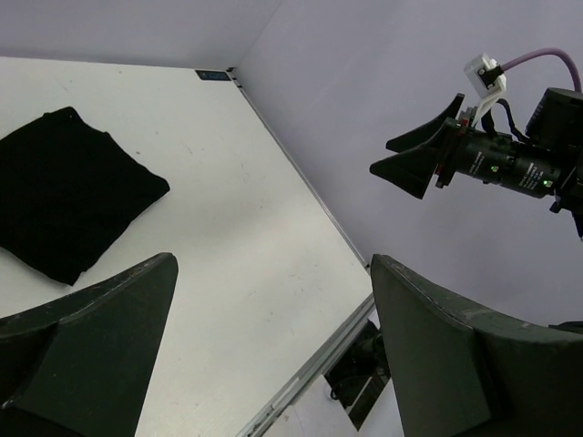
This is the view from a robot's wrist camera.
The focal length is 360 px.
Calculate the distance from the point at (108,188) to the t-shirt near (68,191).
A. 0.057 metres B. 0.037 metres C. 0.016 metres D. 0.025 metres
A.
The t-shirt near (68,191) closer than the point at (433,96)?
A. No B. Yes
B.
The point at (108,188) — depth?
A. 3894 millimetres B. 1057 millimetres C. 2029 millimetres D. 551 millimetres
D.
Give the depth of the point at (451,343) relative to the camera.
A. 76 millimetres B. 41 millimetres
A.
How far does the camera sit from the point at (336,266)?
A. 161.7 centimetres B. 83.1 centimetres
B.
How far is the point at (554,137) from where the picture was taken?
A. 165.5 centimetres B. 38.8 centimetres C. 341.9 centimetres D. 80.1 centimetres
B.
